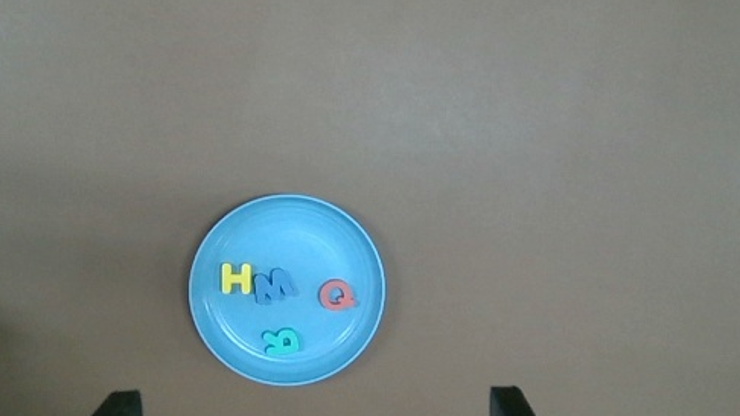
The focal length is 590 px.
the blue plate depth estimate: 24.1 in
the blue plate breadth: 7.8 in
